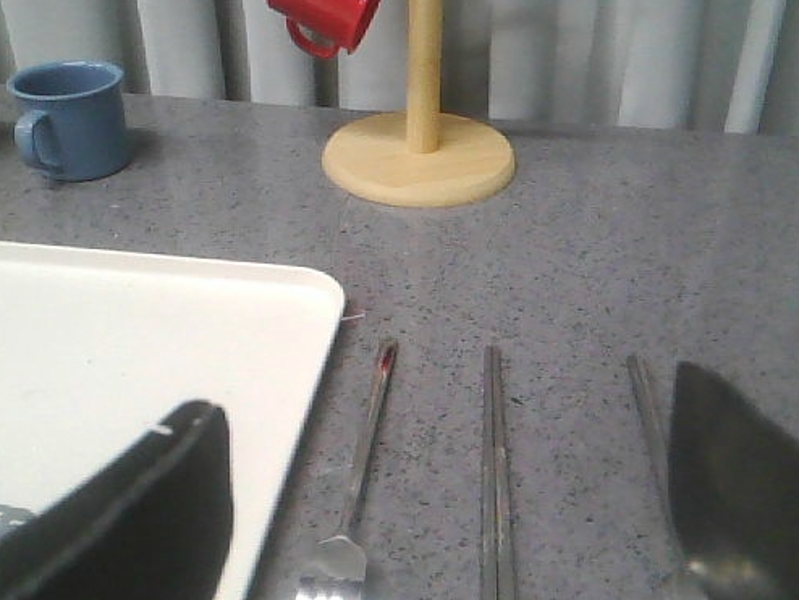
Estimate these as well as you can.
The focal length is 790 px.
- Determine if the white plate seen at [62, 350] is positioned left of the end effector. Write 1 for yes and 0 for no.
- 1
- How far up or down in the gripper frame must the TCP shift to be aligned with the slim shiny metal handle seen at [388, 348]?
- down by 13.5 centimetres
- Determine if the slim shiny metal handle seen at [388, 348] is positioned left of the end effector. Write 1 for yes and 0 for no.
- 1
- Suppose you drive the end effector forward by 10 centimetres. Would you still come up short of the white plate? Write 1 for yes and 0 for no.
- 1
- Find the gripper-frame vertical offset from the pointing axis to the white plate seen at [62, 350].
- down by 13.0 centimetres
